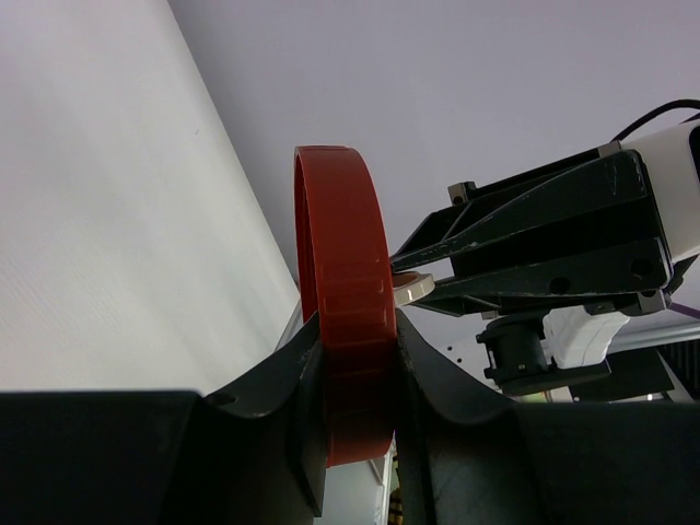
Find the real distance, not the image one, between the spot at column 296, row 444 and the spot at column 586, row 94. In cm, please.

Roughly 78.9 cm in a straight line.

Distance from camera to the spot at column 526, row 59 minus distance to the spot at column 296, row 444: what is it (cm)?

Roughly 59.8 cm farther from the camera.

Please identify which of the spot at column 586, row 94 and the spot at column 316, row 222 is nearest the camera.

Closer: the spot at column 316, row 222

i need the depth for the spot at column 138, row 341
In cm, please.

Maybe 45.1 cm.

